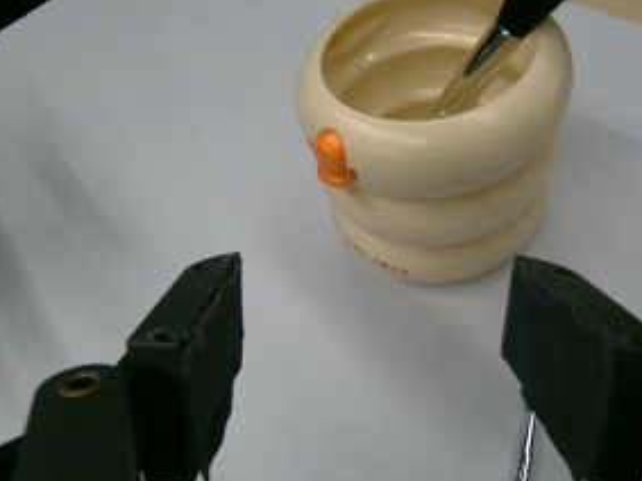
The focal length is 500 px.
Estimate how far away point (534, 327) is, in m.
0.089
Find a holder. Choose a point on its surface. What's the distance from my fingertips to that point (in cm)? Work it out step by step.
Where the fingertips would meet: at (364, 280), depth ≈ 11.2 cm
Holder: at (434, 150), depth ≈ 16.3 cm
Ahead = object depth - fingertip depth = 16.3 - 11.2 = 5.1 cm
Right of the fingertips ≈ 2.7 cm
Down from the fingertips ≈ -4.0 cm
Total distance = √(ahead² + right² + down²) = √(5.1² + 2.7² + (-4.0)²) = 7.0 cm
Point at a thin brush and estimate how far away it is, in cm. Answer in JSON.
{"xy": [522, 479], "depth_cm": 18.7}
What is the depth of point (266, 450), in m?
0.217
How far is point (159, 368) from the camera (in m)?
0.068
